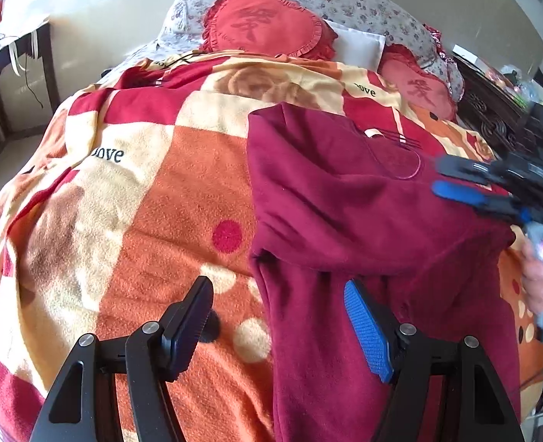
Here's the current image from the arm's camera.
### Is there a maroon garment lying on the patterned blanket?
Yes, a maroon garment is lying on the blanket.

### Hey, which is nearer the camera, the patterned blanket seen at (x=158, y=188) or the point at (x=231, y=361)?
The point at (x=231, y=361).

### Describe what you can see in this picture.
A partly folded maroon garment lies on a bed covered with an orange, cream and red patterned blanket, with pillows at the far end, black gripper fingers with blue pads in the foreground, and another blue-and-black gripper at the right.

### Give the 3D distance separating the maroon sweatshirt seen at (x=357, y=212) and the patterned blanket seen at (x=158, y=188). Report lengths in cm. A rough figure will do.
20 centimeters.

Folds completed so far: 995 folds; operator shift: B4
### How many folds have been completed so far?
995 folds

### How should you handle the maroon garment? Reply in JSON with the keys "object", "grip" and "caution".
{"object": "maroon garment", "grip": "pinch an edge of the fabric gently between the fingers", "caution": "avoid catching the blanket underneath and move slowly to keep the fabric from bunching"}

